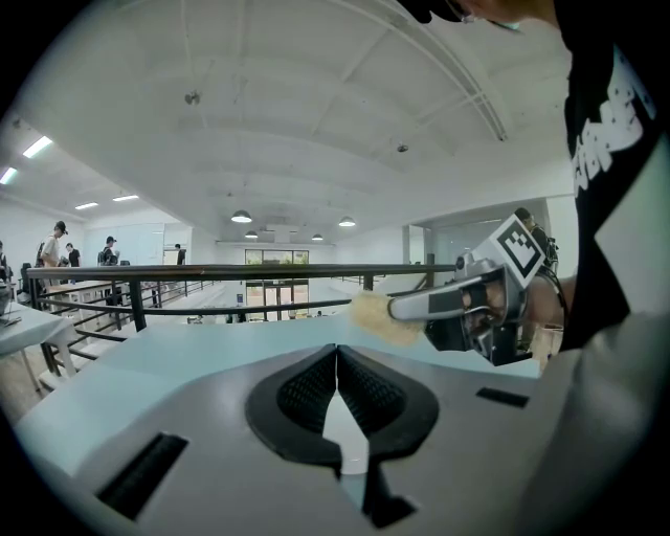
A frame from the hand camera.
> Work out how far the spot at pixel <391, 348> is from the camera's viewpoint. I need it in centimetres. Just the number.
49
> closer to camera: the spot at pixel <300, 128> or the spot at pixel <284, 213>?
spot at pixel <300, 128>
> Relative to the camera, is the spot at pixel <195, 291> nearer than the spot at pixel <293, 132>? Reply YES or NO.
NO.
